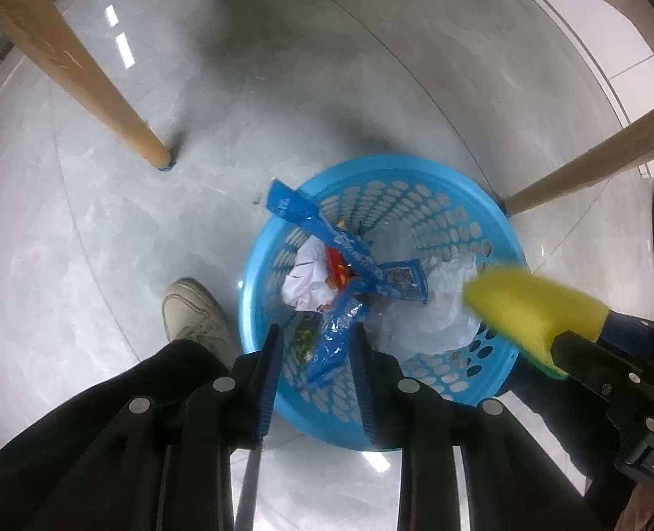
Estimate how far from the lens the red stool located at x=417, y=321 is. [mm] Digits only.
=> No red stool in this image.
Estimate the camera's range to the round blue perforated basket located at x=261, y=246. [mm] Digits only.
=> 204
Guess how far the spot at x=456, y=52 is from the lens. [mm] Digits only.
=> 432
